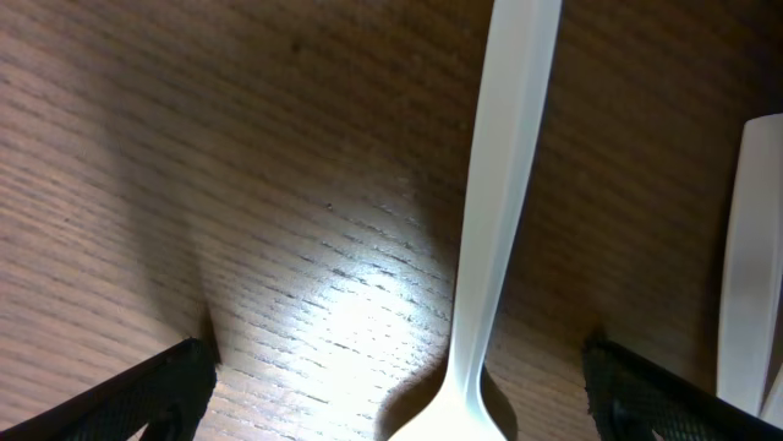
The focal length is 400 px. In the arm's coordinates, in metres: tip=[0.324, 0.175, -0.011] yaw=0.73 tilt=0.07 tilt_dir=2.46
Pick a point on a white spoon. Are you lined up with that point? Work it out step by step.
White spoon: pixel (455, 418)
Where the gripper would land: (390, 359)
Offset right in the picture: about 0.016 m
Offset up in the picture: about -0.016 m
Picture right, in the arm's axes = (cos(yaw), sin(yaw)) = (cos(0.73), sin(0.73)) = (0.745, 0.667)
Picture up, in the arm's axes = (-sin(yaw), cos(yaw)) = (-0.667, 0.745)
Move = offset right * picture right + offset up * picture up = 0.016 * (0.745, 0.667) + (-0.016) * (-0.667, 0.745) = (0.023, -0.001) m
Target = tip + move = (0.324, 0.175) + (0.023, -0.001) = (0.347, 0.174) m
Length of the move = sqrt(0.023^2 + (-0.001)^2) = 0.023 m
Lined up (within 0.02 m)? 0.023 >= 0.02, so no
